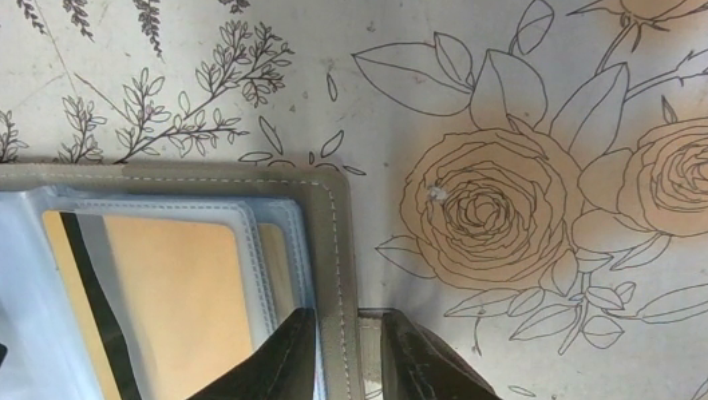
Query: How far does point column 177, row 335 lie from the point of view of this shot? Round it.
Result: Approximately 0.16 m.
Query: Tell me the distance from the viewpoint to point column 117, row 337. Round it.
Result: Approximately 0.17 m.
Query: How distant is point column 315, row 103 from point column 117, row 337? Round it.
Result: Approximately 0.09 m.
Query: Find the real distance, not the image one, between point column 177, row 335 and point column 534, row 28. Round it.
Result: Approximately 0.12 m.
